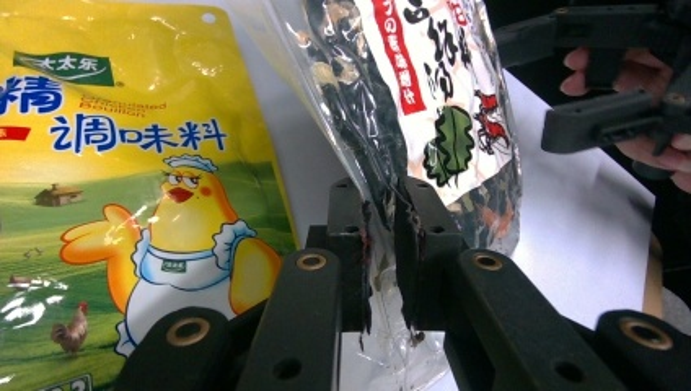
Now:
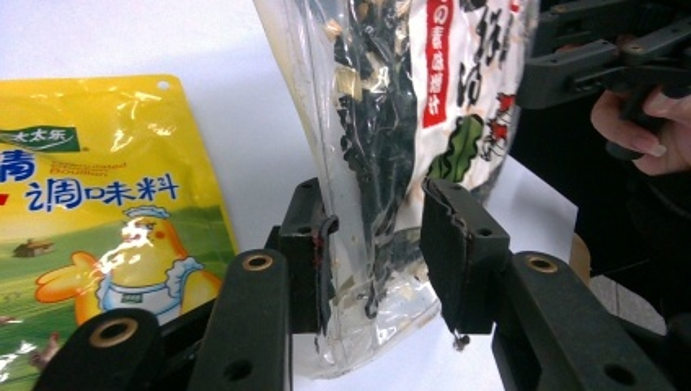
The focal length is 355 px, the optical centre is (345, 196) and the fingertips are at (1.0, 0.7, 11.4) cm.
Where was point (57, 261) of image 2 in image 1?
[87, 214]
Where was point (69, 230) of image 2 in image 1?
[100, 177]
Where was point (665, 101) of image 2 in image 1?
out of view
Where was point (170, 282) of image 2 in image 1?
[218, 249]
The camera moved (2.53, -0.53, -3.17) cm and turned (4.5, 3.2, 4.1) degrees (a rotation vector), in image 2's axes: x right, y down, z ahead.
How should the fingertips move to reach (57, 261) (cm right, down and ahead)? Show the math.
In image 1: (87, 214)
Lens distortion: small
Without the rotation = (87, 214) rotated by (-4.5, -3.2, -4.1) degrees = (56, 264)
Shift in y = 264 - 261 = 3 px, too small to triangulate
Depth by eye ≈ 13.5 cm
Right of the camera ≈ -11.1 cm
Down from the camera ≈ 2.5 cm
From the fingertips = (right, down, depth) - fingertips = (-11.1, 2.5, 13.5) - (1.0, 0.7, 11.4) = (-12.1, 1.8, 2.1) cm
Would closing now pinch that exact spot? no
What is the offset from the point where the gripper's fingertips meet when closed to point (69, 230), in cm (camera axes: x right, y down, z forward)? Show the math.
In image 1: (100, 177)
Lens distortion: small
Without the rotation = (100, 177) rotated by (-4.5, -3.2, -4.1) degrees = (70, 224)
Shift in y = 224 - 230 = -6 px, too small to triangulate
Depth by eye ≈ 14.4 cm
Right of the camera = (x - centre x) × depth / focal length = (69 - 345) × 14.4 / 355 = -11.2 cm
Down from the camera = (y - centre y) × depth / focal length = (230 - 196) × 14.4 / 355 = 1.4 cm
From the fingertips = (right, down, depth) - fingertips = (-11.2, 1.4, 14.4) - (1.0, 0.7, 11.4) = (-12.2, 0.7, 3.0) cm
Would closing now pinch that exact spot? no
